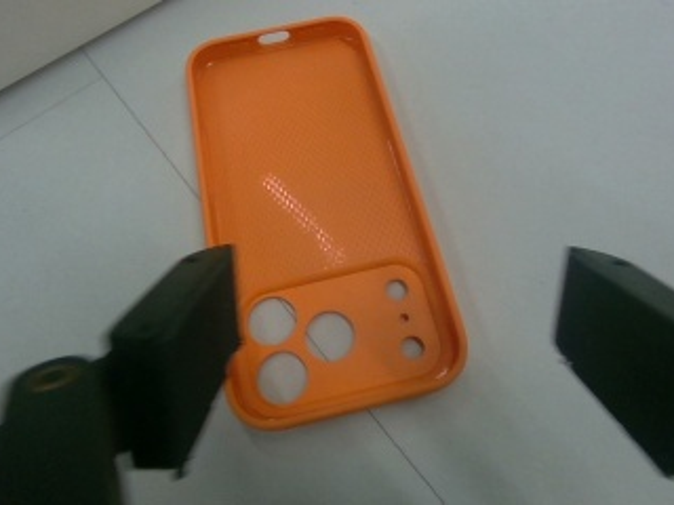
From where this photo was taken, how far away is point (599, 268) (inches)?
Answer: 3.2
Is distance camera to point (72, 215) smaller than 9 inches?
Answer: Yep.
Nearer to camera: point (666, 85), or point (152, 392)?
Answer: point (152, 392)
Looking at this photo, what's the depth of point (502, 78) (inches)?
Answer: 7.3
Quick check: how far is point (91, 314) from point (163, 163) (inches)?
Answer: 2.4
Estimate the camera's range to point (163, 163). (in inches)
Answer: 7.1
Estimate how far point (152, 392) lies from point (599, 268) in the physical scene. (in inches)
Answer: 3.1
